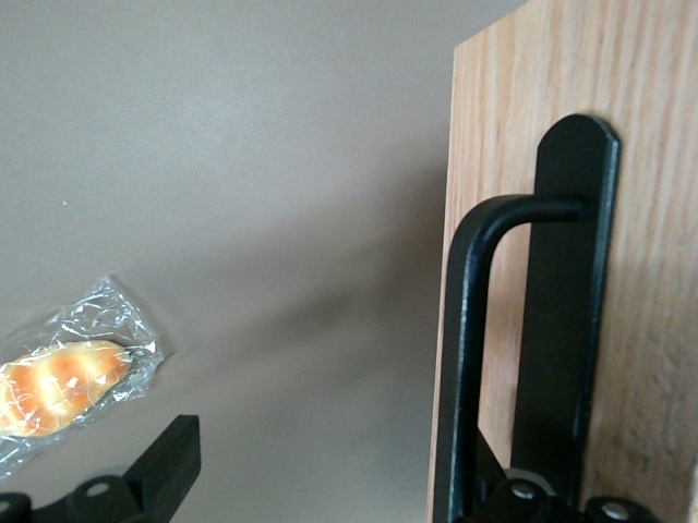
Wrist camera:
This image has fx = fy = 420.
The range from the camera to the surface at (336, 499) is four hundred four millimetres.
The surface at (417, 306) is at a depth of three hundred eighty millimetres.
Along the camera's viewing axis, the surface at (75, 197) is three hundred six millimetres out.
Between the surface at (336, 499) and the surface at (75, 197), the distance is three hundred forty-five millimetres.
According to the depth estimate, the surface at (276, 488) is three hundred eighty-eight millimetres from the camera.
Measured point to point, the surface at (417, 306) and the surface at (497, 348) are two hundred twenty-six millimetres apart.
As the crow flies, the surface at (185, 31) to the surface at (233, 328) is two hundred twenty-five millimetres.
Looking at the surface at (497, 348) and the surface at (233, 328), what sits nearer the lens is the surface at (497, 348).
